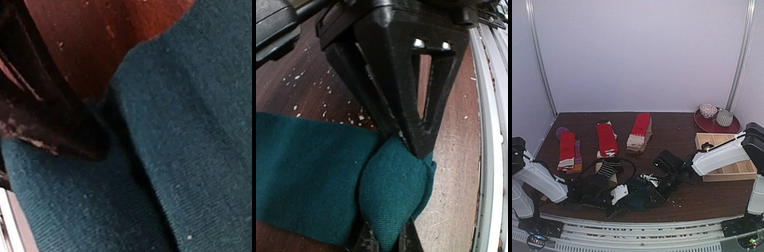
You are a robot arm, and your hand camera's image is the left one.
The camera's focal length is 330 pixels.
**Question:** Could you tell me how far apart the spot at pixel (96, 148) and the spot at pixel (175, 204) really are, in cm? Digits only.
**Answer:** 2.6

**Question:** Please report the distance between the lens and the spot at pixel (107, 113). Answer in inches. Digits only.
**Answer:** 3.9

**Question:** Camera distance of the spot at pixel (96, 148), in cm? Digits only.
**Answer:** 8.9

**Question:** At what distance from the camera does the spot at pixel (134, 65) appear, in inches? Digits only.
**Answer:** 3.7

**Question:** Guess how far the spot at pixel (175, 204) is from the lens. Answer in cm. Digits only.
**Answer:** 8.1

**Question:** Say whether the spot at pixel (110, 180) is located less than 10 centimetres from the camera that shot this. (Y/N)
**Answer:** Y.

